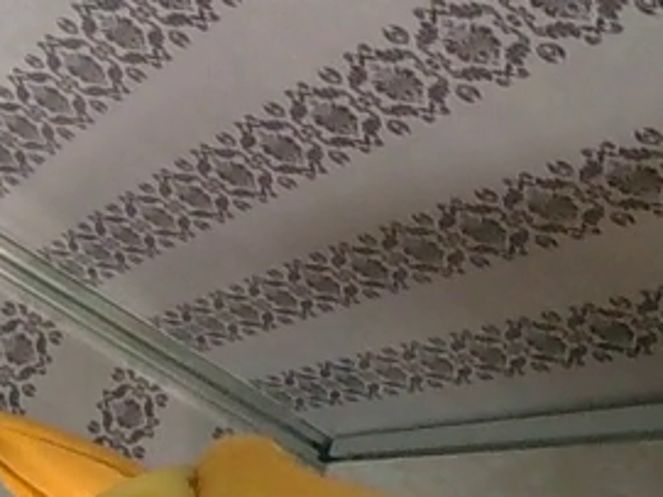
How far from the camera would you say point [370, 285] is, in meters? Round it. From the lens, point [370, 285] is about 0.79m away.
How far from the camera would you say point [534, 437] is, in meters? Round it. The depth of point [534, 437] is 0.84m.
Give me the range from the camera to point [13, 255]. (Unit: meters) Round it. Point [13, 255] lies at roughly 0.92m from the camera.
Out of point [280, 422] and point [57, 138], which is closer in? Looking at point [280, 422] and point [57, 138], the camera sits closer to point [57, 138].
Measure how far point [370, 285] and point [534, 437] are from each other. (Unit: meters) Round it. A straight line from point [370, 285] to point [534, 437] would be 0.19m long.
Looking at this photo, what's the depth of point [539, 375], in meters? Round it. The photo places point [539, 375] at a depth of 0.82m.
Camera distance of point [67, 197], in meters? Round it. Point [67, 197] lies at roughly 0.81m from the camera.
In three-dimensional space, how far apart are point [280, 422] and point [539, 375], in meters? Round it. The direct distance between point [280, 422] and point [539, 375] works out to 0.35m.
